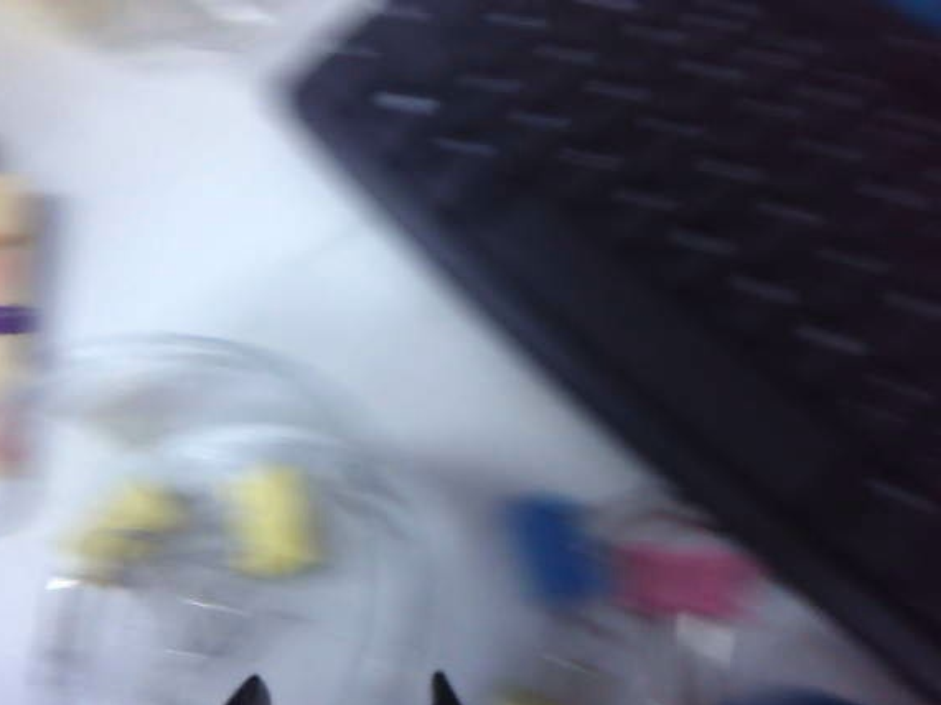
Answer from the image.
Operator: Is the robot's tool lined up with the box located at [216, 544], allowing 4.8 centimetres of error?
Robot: No
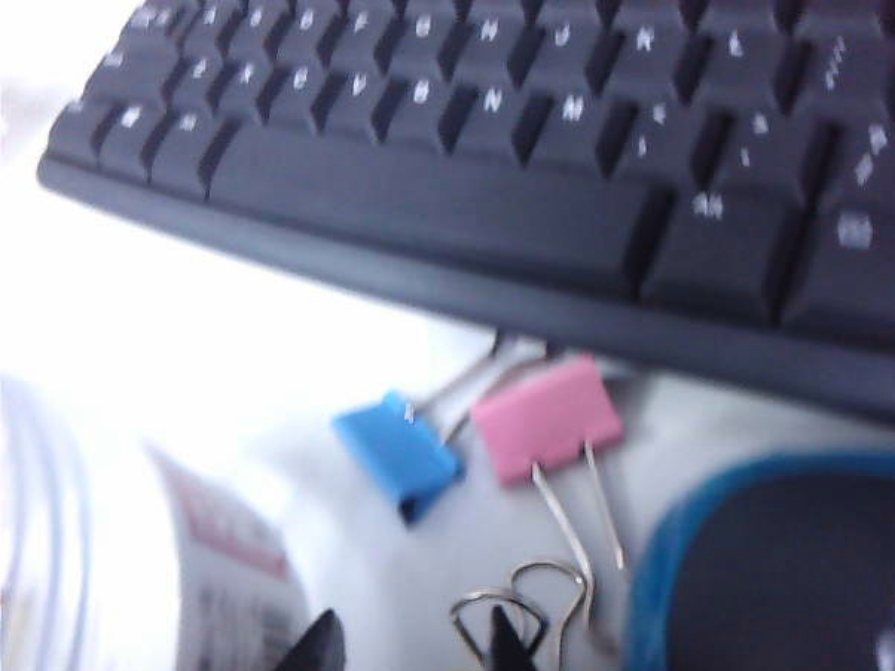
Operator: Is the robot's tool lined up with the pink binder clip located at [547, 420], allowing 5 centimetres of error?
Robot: Yes
